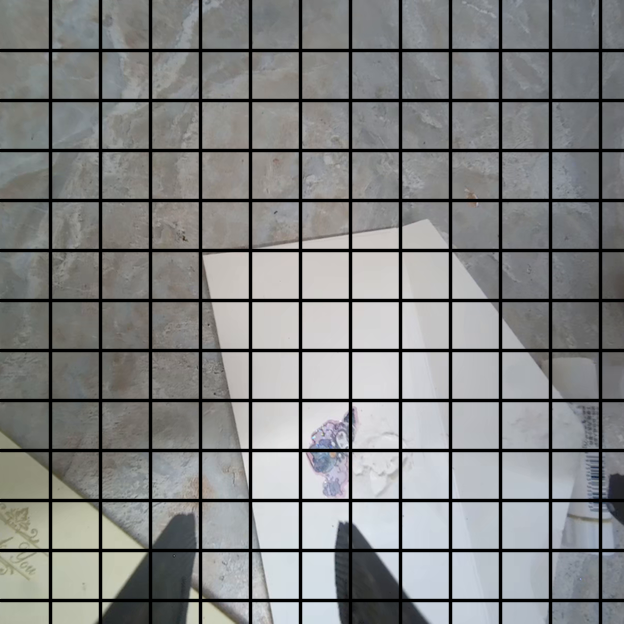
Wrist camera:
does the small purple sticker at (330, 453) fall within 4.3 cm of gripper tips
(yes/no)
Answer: no
